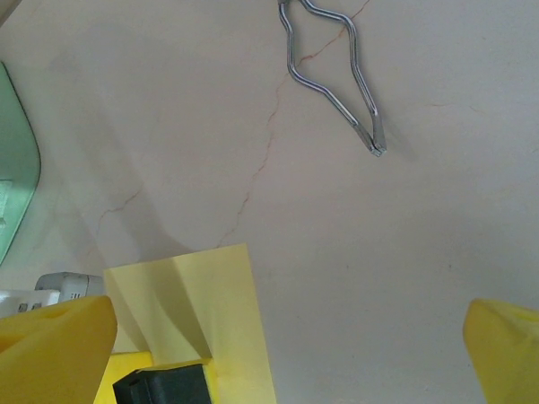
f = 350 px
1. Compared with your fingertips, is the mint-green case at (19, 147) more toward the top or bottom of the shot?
Top.
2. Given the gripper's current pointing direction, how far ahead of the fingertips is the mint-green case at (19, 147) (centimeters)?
31.2 centimeters.
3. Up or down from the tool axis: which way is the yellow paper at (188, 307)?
Down.
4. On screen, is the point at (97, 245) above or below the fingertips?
Above.
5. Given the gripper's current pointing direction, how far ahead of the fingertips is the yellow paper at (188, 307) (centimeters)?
13.2 centimeters.
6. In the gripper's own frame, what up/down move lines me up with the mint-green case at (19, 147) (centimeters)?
Down: 6.8 centimeters.
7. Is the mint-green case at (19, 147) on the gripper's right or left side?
Left.
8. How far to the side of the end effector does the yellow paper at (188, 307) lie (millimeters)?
Left: 77 millimeters.
